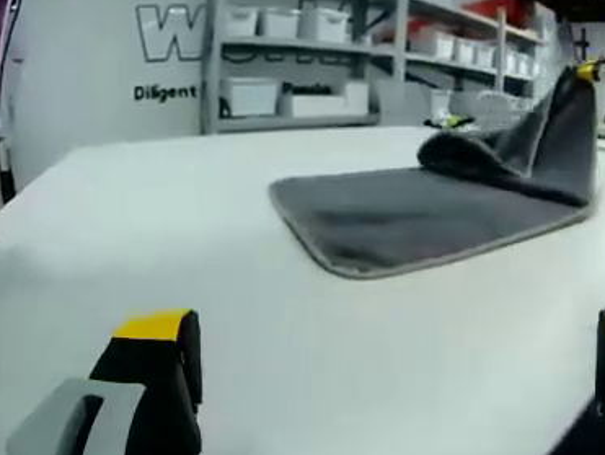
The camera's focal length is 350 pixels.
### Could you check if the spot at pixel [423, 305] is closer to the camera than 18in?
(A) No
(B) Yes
B

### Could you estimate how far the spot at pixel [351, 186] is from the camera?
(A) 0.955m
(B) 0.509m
B

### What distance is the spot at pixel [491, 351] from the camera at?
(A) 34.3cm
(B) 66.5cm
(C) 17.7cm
C

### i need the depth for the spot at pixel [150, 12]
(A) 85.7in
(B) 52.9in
A

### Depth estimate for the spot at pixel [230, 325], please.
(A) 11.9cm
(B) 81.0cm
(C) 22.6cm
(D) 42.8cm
C

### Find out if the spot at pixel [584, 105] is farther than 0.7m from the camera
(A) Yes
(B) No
B

